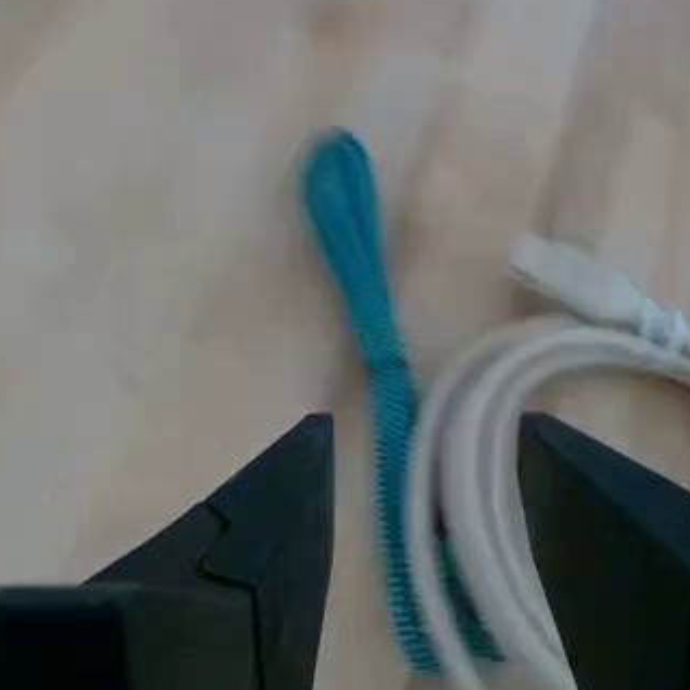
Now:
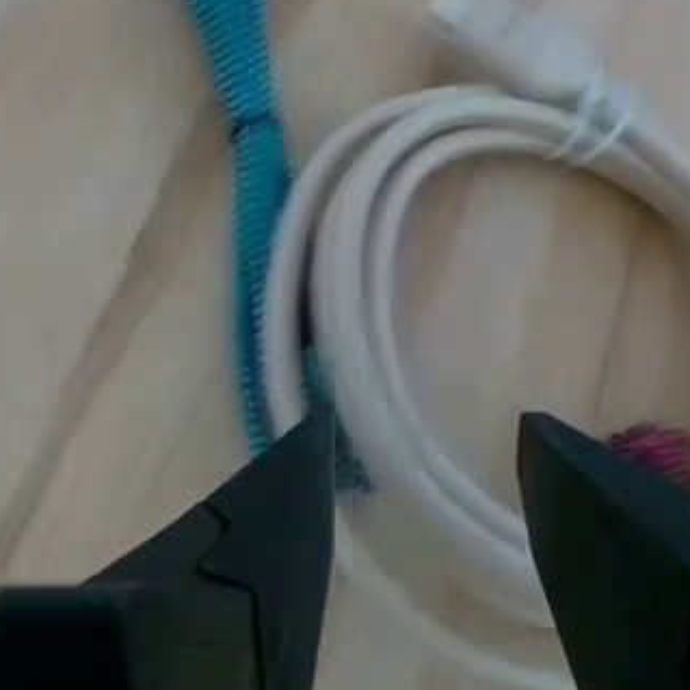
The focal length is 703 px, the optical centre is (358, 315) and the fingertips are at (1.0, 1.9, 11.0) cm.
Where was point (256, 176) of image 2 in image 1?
[388, 408]
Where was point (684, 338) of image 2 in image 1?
out of view
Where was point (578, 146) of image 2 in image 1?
[648, 359]
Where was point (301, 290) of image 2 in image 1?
[434, 494]
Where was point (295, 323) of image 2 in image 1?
[430, 520]
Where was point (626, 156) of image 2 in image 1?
[684, 362]
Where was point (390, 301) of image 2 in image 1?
[505, 491]
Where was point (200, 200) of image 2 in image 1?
[347, 432]
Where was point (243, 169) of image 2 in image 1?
[378, 403]
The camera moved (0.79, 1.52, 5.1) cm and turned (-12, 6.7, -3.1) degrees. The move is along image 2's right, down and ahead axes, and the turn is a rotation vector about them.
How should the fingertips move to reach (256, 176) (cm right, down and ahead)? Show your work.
In image 1: (388, 408)
Lens distortion: small
With the camera's turn undone = (388, 408) rotated by (12, -6.7, 3.1) degrees = (304, 259)
Disparity in y = 259 - 176 = 83 px
Pixels from centre = 259 - 315 = -56 px
Depth = (focal length · move down - pixels from centre · move ahead) / disparity = (703 · 1.52 - (-56) · 5.1) / 83 = (1068.56 - (-285.6)) / 83 = 1354.16 / 83 = 16.3 cm
Right of the camera = (x - centre x) · depth / focal length = (256 - 358) · 16.3 / 703 = -2.4 cm
Down from the camera = (y - centre y) · depth / focal length = (176 - 315) · 16.3 / 703 = -3.2 cm
From the fingertips = (right, down, depth) - fingertips = (-2.4, -3.2, 16.3) - (1.0, 1.9, 11.0) = (-3.4, -5.1, 5.3) cm
Between the fingers? no
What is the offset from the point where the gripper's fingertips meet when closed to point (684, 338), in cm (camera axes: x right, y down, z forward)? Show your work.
In image 1: out of view, so can't triangulate
Depth by eye ≈ 19.3 cm
Right of the camera = (x - centre x) · depth / focal length = (684 - 358) · 19.3 / 703 = 8.9 cm
Down from the camera = (y - centre y) · depth / focal length = (338 - 315) · 19.3 / 703 = 0.6 cm
From the fingertips = (right, down, depth) - fingertips = (8.9, 0.6, 19.3) - (1.0, 1.9, 11.0) = (7.9, -1.3, 8.3) cm
Between the fingers? no
